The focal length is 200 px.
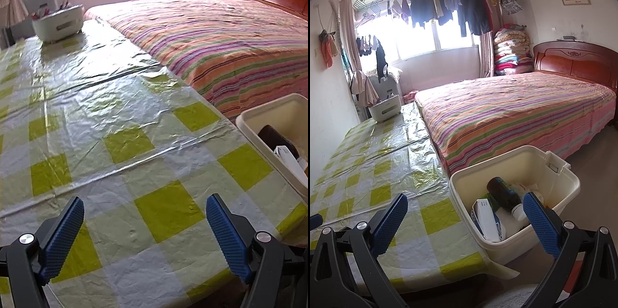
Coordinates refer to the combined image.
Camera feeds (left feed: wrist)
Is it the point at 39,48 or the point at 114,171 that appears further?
the point at 39,48

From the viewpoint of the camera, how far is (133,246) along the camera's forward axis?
180 mm

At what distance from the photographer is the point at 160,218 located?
0.653 ft

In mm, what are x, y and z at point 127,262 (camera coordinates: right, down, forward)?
(-23, 101, 169)

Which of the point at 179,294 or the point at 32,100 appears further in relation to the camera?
the point at 32,100

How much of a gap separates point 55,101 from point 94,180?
211mm

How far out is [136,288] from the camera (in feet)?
0.498

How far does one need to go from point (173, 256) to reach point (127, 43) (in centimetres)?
56.3

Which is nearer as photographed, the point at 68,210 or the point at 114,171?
the point at 68,210

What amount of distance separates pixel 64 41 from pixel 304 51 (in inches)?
37.87

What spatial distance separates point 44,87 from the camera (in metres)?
0.393

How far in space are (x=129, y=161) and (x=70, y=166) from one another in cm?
7.7

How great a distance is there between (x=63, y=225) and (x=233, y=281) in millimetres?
168

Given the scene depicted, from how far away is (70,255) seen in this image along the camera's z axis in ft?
0.564

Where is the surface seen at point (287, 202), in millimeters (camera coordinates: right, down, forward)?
(157, 58, 197)

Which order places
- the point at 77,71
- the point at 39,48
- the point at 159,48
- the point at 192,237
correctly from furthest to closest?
the point at 39,48 > the point at 159,48 > the point at 77,71 > the point at 192,237

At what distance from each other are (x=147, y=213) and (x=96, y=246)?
62mm

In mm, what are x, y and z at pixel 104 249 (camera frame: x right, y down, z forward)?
(-46, 93, 177)

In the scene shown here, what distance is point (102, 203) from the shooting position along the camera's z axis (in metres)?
0.211

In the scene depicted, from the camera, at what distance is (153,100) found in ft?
1.086

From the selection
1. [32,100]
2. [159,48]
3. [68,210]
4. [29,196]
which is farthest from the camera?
[159,48]

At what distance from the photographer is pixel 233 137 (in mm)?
267

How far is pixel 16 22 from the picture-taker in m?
1.170
